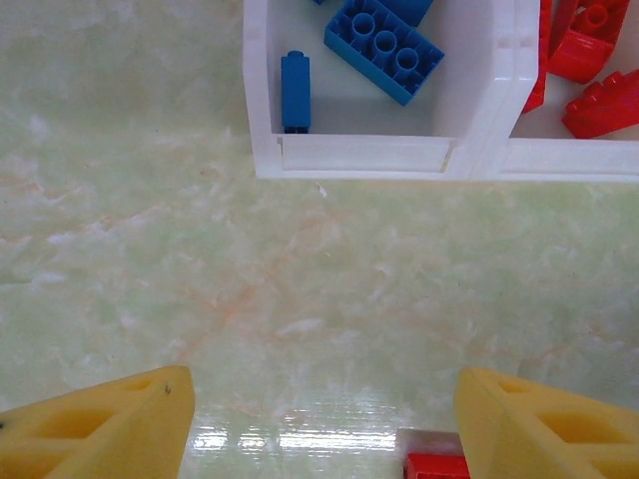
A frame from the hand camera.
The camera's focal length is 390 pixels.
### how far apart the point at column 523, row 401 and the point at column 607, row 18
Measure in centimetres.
27 cm.

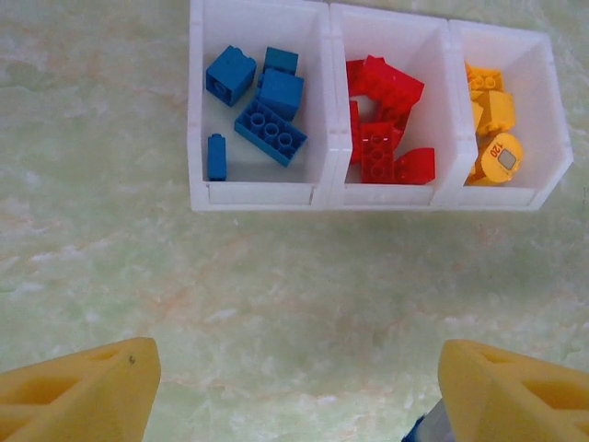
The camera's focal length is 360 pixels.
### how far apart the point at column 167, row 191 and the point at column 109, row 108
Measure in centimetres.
10 cm.

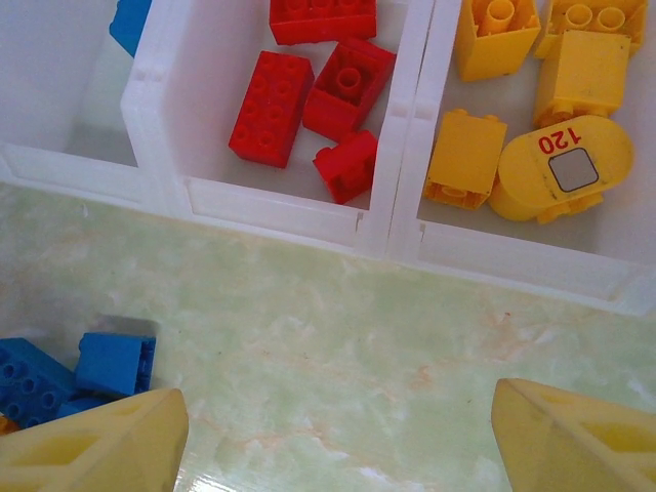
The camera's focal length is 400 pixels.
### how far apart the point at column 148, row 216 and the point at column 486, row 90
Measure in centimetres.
22 cm.

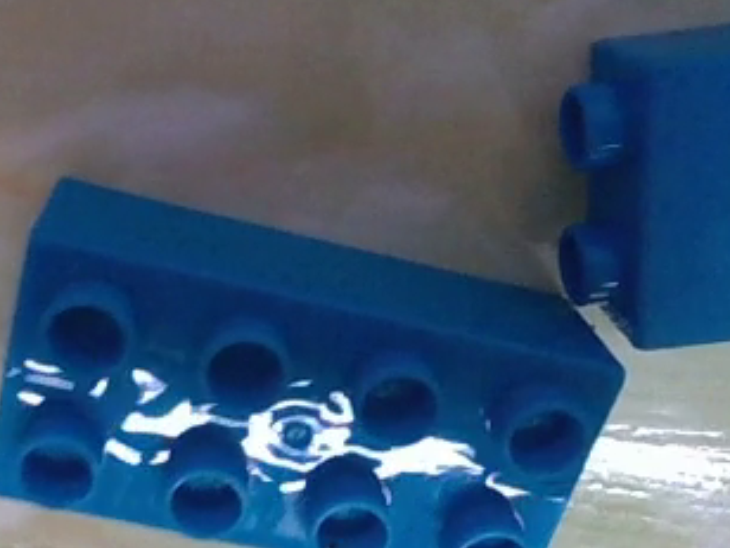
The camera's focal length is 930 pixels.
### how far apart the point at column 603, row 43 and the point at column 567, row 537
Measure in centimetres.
7 cm.

